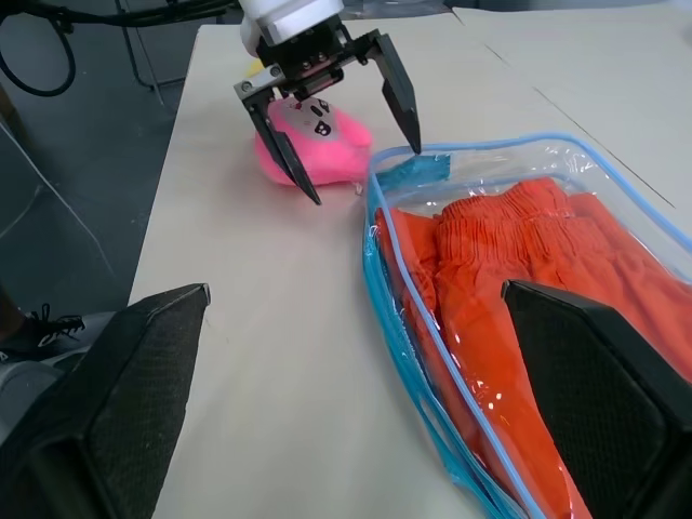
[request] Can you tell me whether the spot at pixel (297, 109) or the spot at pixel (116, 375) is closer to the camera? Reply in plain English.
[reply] I'd say the spot at pixel (116, 375).
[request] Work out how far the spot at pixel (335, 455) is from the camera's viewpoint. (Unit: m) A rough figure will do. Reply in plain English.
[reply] Depth: 0.19 m.
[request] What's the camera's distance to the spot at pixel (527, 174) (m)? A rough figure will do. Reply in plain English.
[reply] Around 0.34 m.
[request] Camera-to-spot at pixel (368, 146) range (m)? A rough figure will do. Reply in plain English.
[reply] Roughly 0.32 m.
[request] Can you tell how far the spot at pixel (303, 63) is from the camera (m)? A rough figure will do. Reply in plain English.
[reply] Looks like 0.26 m.
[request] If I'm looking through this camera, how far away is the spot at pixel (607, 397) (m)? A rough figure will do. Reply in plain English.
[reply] Depth: 0.07 m.
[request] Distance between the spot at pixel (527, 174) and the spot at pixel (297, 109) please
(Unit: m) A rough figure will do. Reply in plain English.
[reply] It's about 0.18 m.
